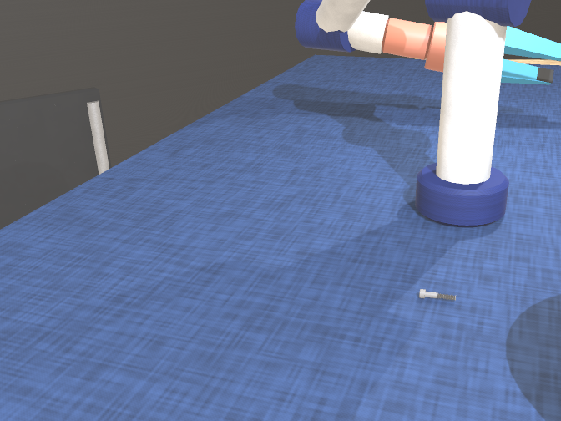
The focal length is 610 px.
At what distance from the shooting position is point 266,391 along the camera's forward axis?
1.113 ft

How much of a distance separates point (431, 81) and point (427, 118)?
0.763 feet

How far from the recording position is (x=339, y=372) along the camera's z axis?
0.351 m

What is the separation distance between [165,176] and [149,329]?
0.922ft

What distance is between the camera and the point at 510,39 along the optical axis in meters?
0.694

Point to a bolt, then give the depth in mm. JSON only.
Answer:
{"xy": [435, 295], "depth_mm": 413}

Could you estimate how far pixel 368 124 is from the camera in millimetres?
809

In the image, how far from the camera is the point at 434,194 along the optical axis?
51.4 cm

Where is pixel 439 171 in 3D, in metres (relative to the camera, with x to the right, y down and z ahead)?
(0.139, -0.034, 0.527)

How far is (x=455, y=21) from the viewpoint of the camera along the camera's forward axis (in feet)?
1.540

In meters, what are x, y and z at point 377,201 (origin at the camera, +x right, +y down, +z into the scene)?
(0.092, -0.008, 0.573)

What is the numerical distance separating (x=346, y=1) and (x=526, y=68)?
0.259 m

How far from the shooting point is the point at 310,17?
2.464 ft

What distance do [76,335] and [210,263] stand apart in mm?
117

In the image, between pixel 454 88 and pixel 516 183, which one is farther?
pixel 516 183

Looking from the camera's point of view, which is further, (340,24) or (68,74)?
(68,74)

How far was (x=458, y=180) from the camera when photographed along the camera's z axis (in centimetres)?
51.4

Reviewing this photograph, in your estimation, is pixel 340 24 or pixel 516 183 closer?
pixel 516 183
